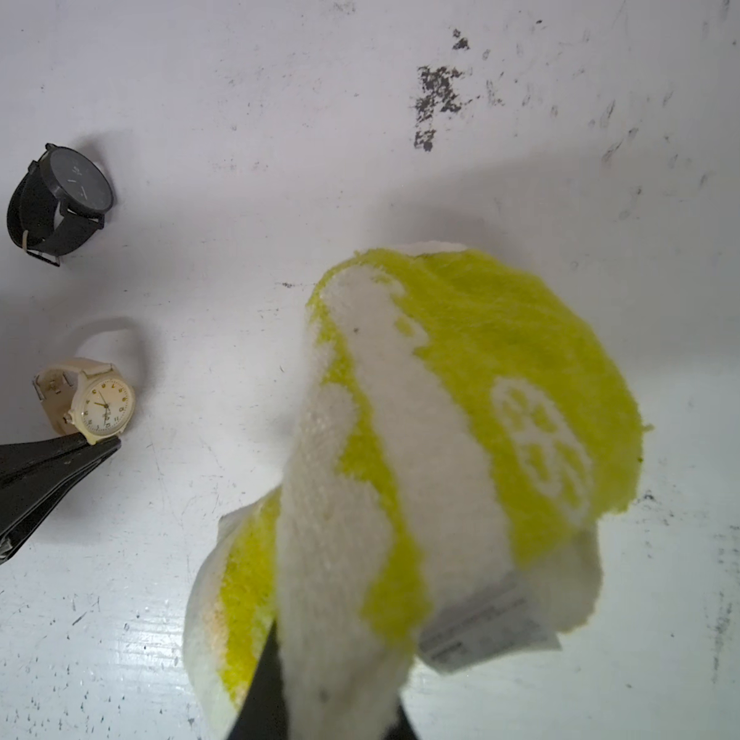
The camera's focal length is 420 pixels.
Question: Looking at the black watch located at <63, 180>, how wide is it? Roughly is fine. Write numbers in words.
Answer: two inches

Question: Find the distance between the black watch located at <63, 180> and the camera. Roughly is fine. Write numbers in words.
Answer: nine inches

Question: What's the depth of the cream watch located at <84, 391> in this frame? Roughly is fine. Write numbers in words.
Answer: nine inches

